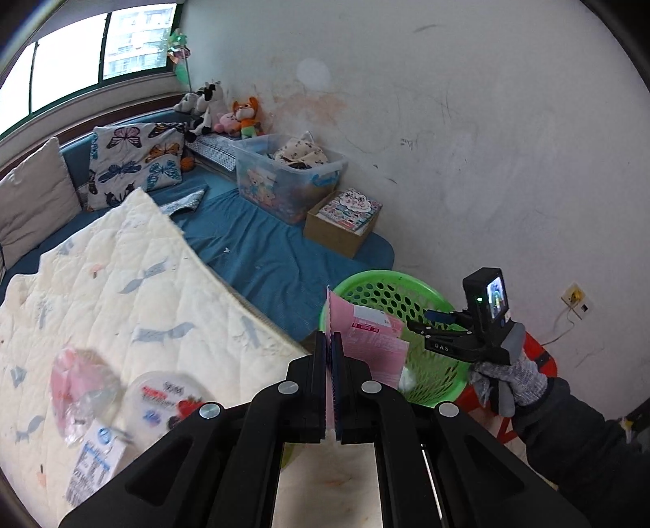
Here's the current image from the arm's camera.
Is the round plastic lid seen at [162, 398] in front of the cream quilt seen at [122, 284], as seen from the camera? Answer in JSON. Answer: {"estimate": true}
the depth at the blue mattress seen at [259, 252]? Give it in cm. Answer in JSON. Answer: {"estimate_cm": 82.7}
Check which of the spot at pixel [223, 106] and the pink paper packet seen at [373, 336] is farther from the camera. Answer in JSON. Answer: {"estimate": "spot at pixel [223, 106]"}
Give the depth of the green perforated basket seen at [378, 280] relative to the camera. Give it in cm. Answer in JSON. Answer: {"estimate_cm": 46.0}
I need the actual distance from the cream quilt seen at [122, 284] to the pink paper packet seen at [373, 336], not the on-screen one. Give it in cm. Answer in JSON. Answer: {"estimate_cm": 35.5}
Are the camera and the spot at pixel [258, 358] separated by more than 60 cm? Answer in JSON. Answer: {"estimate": false}
